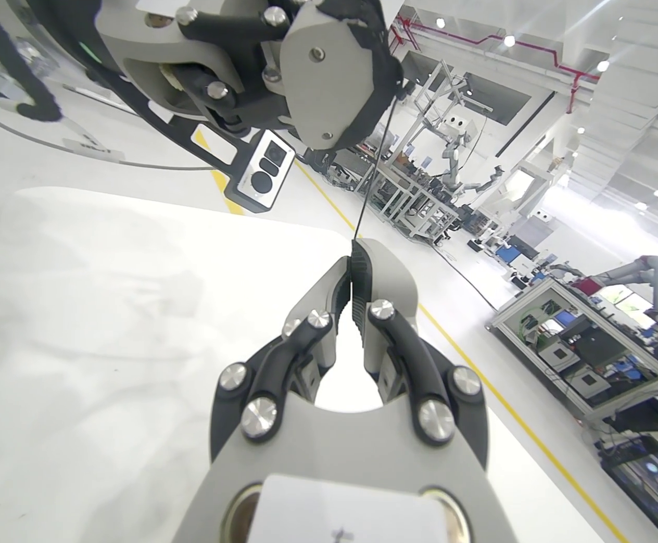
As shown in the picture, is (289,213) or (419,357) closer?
(419,357)

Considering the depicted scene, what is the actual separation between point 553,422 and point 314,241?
2.78 metres

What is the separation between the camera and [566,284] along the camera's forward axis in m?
2.45

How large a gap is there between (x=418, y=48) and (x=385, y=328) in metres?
7.96

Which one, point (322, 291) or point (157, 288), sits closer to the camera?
point (322, 291)

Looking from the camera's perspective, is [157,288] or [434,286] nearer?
[157,288]

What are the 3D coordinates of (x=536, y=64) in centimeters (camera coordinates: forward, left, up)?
(385.7, -405.5, 402.9)

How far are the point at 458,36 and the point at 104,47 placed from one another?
7.64m

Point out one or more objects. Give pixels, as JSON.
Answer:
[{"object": "zip tie", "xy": [374, 164]}]

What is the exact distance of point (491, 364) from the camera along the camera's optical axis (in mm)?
2123

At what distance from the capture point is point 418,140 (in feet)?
14.86

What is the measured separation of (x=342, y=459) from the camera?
0.181 ft

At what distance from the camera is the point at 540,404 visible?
81.37 inches

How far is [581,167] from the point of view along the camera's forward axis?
4386 mm

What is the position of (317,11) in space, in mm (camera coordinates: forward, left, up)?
(74, 4, 90)

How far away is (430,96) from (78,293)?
205.87 inches

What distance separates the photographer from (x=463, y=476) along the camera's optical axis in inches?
1.93

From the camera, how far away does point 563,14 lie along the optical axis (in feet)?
9.37
